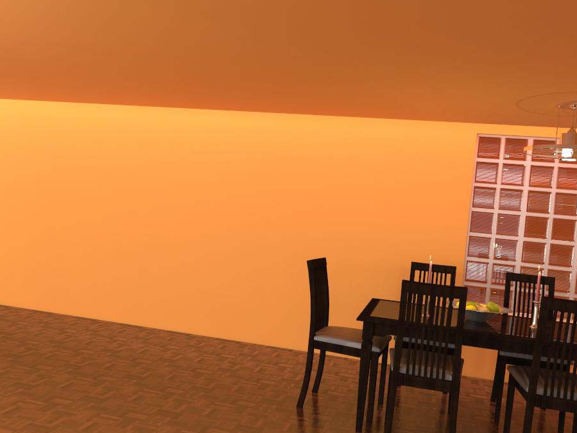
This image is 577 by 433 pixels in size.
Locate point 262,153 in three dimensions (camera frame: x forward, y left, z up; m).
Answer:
(4.40, 0.20, 0.49)

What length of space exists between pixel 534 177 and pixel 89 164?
3.47 metres

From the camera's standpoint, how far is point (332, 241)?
4260 millimetres

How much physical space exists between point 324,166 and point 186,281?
4.70 ft

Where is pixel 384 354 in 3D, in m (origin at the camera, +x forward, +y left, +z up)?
(3.23, -0.55, -0.78)

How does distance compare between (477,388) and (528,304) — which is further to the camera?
(477,388)

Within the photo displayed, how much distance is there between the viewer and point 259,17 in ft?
6.46

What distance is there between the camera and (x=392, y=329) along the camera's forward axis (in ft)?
9.09

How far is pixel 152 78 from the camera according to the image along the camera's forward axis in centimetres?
317

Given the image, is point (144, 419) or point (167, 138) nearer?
point (144, 419)

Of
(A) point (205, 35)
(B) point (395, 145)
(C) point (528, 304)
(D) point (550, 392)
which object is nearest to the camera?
(A) point (205, 35)

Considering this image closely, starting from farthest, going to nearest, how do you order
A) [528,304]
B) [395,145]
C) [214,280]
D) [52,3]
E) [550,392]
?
[214,280], [395,145], [528,304], [550,392], [52,3]

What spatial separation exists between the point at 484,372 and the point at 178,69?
289cm

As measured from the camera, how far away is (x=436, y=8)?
173 cm

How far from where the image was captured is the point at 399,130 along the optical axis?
4.15m

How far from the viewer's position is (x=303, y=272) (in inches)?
170

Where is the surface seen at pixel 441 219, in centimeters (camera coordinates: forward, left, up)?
(407, -110, -2)

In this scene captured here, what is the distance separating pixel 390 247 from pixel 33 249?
9.94ft

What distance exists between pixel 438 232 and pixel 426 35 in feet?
7.51

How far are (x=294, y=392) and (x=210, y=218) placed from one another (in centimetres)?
169

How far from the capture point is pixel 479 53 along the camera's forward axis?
2135 mm

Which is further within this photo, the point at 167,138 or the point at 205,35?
the point at 167,138

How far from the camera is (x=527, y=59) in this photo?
2.16m
